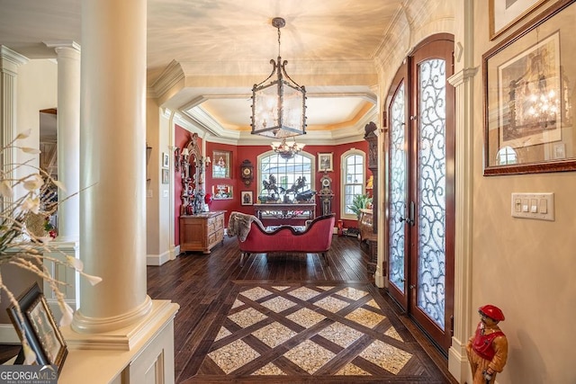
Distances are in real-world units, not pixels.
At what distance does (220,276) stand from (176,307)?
2.65 meters

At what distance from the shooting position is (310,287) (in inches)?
138

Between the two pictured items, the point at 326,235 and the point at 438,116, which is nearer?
the point at 438,116

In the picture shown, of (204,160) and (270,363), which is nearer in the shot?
(270,363)

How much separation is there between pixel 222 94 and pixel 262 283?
281cm

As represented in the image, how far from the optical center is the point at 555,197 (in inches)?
47.4

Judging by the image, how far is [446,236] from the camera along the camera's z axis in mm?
2061

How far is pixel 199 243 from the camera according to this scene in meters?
5.21

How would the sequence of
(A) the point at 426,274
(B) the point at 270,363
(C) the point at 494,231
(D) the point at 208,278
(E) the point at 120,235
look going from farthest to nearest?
(D) the point at 208,278 → (A) the point at 426,274 → (B) the point at 270,363 → (C) the point at 494,231 → (E) the point at 120,235

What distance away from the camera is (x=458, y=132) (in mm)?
1840

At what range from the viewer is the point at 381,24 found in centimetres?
274

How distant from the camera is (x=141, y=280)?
120 cm

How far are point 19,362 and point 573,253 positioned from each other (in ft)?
6.79

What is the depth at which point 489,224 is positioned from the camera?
5.29 ft

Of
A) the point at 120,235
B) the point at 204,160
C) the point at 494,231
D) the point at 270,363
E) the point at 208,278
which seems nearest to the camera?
the point at 120,235

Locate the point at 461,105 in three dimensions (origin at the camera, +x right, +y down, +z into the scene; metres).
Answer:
(1.17, -0.58, 1.80)

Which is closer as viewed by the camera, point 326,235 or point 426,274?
point 426,274

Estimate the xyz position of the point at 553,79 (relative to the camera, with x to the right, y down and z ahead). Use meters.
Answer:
(1.20, -0.51, 1.20)

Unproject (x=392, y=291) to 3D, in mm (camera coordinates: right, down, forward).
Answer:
(1230, 1172, 3121)

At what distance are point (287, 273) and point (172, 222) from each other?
2429 millimetres

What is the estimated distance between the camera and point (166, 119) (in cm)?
485

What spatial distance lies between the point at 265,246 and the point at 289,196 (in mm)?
3257

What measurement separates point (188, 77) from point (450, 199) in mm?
3530
